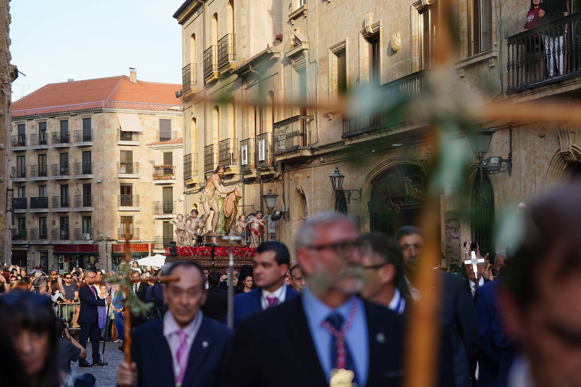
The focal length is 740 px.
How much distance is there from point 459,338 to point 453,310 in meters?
0.33

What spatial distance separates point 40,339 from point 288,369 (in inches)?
47.8

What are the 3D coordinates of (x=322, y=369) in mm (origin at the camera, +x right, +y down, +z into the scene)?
(93, 514, 2152)

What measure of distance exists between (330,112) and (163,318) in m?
2.94

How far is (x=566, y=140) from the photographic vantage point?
80.6 inches

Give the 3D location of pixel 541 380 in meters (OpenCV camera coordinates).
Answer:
(0.22, 0.17, 0.65)

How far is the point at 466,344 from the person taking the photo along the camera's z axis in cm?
455

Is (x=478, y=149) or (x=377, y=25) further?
(x=377, y=25)

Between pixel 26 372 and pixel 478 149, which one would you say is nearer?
pixel 478 149

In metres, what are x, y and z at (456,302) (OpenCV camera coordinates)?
(0.99, 0.65, 4.43)

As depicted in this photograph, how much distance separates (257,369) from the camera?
2227 millimetres

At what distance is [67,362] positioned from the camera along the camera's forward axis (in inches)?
243

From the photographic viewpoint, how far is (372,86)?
1.13 metres

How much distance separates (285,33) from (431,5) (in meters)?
2.04

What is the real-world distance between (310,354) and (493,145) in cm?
111

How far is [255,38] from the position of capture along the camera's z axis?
21.4 meters

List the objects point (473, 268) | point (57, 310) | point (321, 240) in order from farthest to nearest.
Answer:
1. point (57, 310)
2. point (473, 268)
3. point (321, 240)

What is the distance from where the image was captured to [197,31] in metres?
17.8

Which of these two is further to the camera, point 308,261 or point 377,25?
point 308,261

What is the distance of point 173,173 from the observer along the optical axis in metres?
57.8

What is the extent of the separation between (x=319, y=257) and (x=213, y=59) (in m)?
1.93

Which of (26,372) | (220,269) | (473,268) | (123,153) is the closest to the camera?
(26,372)

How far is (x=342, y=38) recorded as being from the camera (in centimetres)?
179
